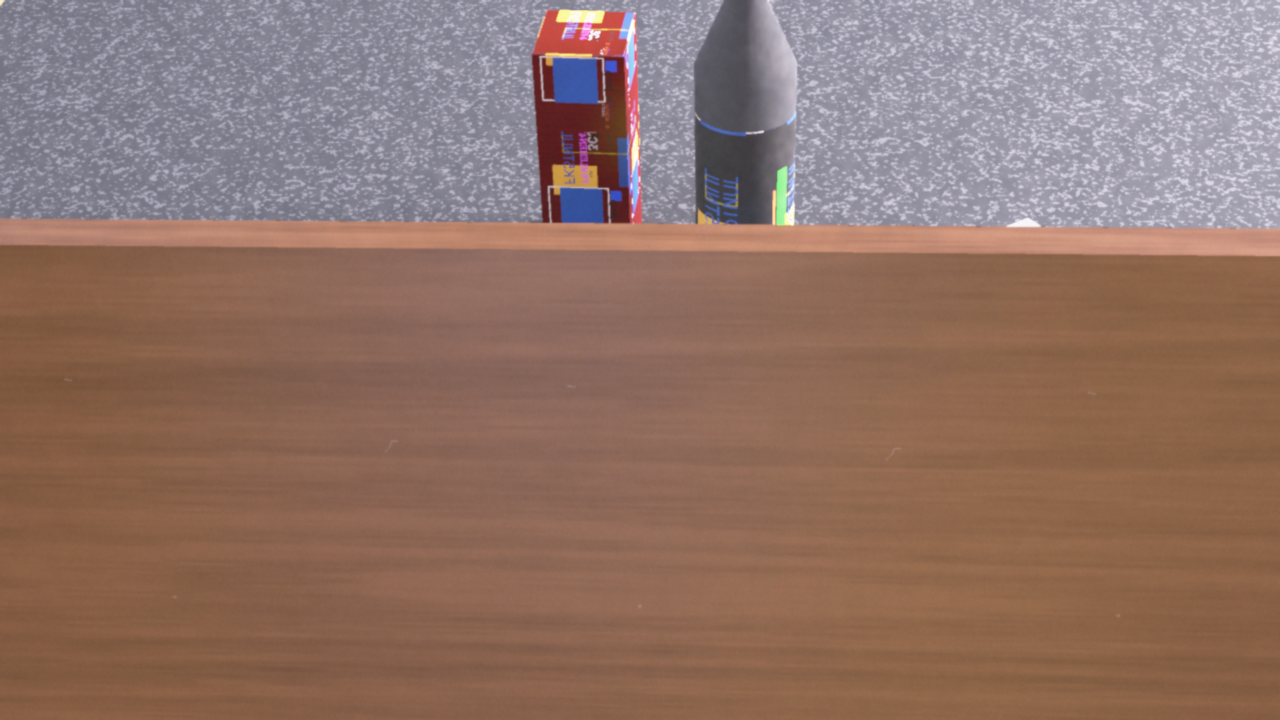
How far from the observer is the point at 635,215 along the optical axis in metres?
1.561

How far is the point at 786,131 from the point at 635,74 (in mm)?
147

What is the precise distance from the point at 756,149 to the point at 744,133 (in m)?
0.017

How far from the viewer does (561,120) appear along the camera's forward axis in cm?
147.7

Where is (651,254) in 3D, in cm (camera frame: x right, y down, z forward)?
(0.5, -4.2, 77.3)

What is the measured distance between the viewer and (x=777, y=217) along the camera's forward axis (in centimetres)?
147.6

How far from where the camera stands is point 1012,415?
2.660 ft

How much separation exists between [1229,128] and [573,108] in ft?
2.025

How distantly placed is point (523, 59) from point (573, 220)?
37.1 cm

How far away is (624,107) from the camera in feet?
4.805

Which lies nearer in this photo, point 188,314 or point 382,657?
point 188,314

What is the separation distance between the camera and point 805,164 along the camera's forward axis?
167.8cm

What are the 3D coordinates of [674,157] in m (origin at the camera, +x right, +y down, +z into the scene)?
(0.030, -0.176, 1.694)

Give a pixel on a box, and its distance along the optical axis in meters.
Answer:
[588, 117], 1.473 meters

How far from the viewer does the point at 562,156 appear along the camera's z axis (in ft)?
4.908

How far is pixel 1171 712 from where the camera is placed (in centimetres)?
90.8

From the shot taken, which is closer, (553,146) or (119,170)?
(553,146)

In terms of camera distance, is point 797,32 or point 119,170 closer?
point 119,170
